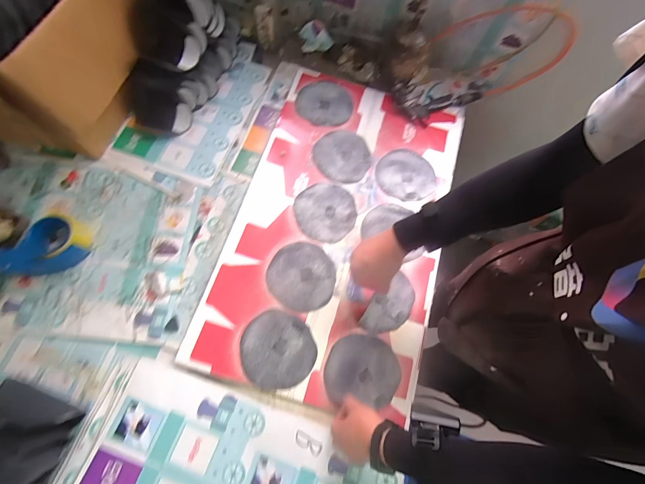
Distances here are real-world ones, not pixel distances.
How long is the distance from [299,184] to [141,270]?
40.0 cm

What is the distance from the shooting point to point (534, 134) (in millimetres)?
927

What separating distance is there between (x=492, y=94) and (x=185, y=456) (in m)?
1.182

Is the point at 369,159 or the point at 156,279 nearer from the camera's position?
the point at 156,279

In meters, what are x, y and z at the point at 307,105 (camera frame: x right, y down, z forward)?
(-0.042, -0.377, 0.827)

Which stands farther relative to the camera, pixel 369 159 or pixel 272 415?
pixel 369 159

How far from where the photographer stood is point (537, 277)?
416mm

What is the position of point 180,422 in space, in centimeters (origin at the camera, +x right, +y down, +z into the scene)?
(-26.2, 33.3, 55.3)

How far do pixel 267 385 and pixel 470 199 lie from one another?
497mm

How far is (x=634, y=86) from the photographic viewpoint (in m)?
0.266

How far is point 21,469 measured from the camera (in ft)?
1.474

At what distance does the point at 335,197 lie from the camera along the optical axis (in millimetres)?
728

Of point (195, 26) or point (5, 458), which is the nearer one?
point (5, 458)

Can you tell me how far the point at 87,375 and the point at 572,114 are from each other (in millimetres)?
1379

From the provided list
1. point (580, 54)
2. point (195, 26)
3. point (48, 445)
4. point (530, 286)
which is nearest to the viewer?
point (530, 286)

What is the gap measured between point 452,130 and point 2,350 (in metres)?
1.131

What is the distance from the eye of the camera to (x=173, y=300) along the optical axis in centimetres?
62.7

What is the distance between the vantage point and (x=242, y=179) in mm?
733

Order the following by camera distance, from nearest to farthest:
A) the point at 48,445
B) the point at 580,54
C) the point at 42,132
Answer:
the point at 48,445 < the point at 42,132 < the point at 580,54

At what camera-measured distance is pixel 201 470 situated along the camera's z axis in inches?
21.09

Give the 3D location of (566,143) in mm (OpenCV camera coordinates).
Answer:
(316, -127, 387)

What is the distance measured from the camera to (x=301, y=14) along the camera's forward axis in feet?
3.002

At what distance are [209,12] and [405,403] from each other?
95.7 cm
